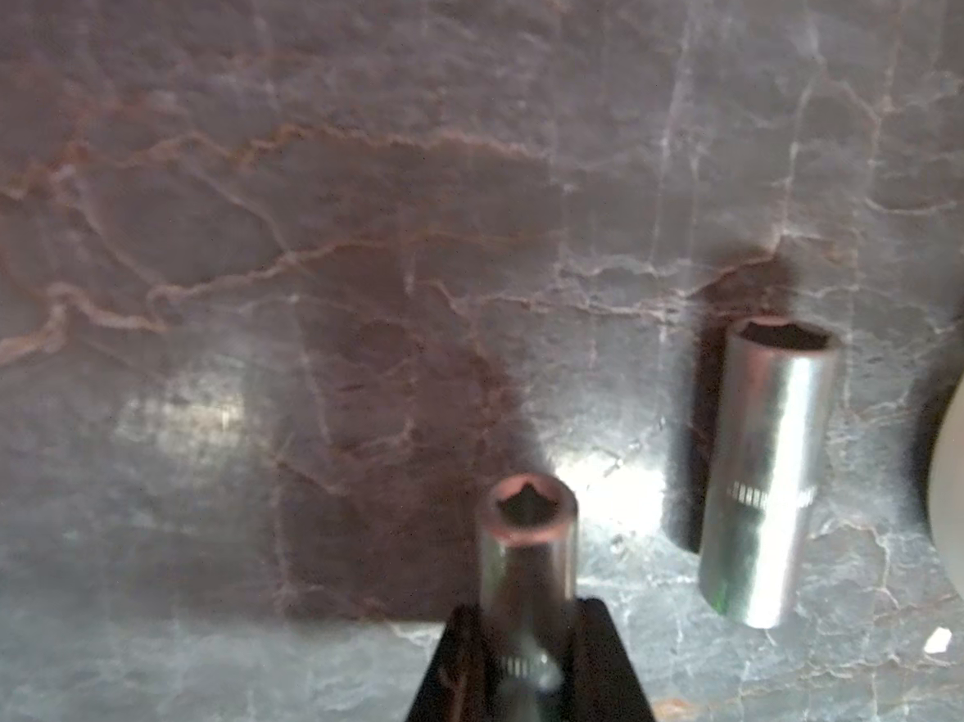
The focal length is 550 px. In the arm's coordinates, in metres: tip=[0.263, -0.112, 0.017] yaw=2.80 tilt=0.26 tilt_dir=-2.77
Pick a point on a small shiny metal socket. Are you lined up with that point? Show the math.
Small shiny metal socket: pixel (782, 356)
Where the gripper would land: (529, 628)
Offset right in the picture ≈ 0.038 m
Offset up in the picture ≈ 0.046 m
Picture right, in the arm's axes = (cos(yaw), sin(yaw)) = (cos(2.80), sin(2.80)) = (-0.942, 0.335)
Picture up, in the arm's axes = (-sin(yaw), cos(yaw)) = (-0.335, -0.942)
Move = offset right × picture right + offset up × picture up = 0.038 × (-0.942, 0.335) + 0.046 × (-0.335, -0.942) = (-0.051, -0.031) m
Goal = tip + move = (0.263, -0.112) + (-0.051, -0.031) = (0.212, -0.143) m
Distance to move = √((-0.051)² + (-0.031)²) = 0.060 m
Lined up (within 0.02 m)? 0.060 ≥ 0.02, so no
